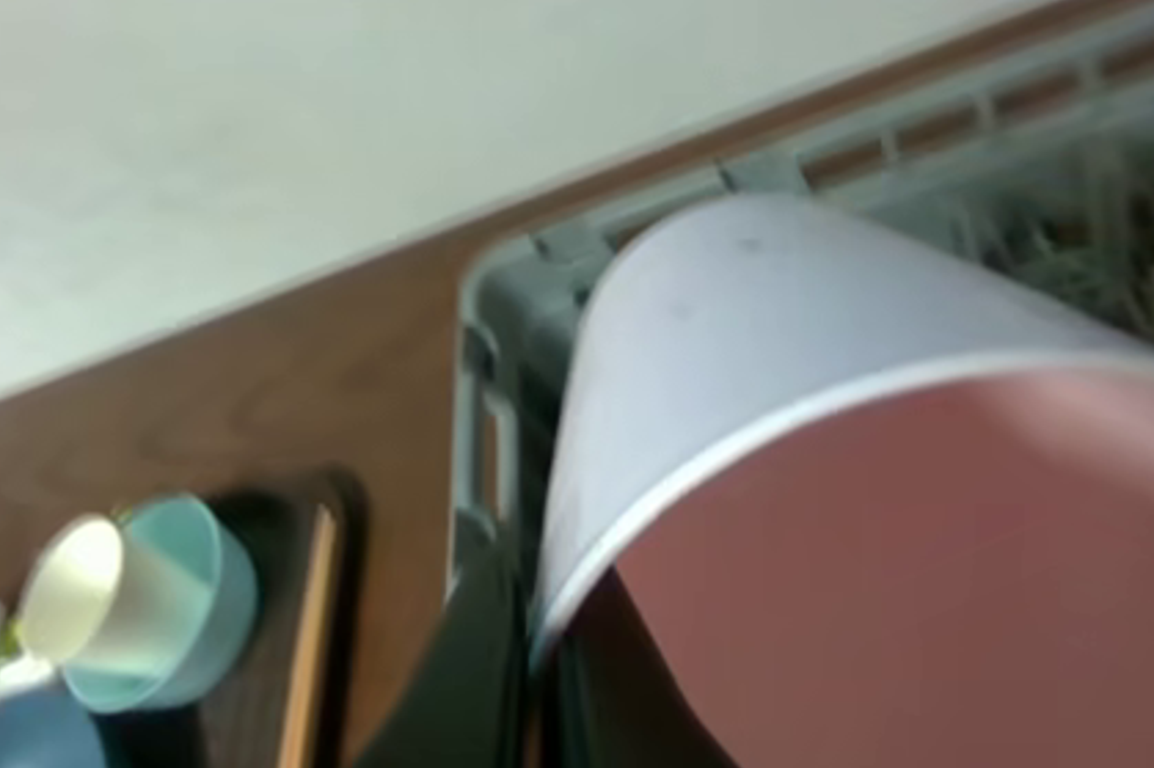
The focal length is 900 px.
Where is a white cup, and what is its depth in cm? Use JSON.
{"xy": [108, 615], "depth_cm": 45.7}
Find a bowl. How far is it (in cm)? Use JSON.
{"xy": [177, 524], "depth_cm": 53.3}
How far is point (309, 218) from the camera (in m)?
0.633
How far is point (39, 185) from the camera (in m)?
0.615
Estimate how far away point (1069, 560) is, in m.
0.124
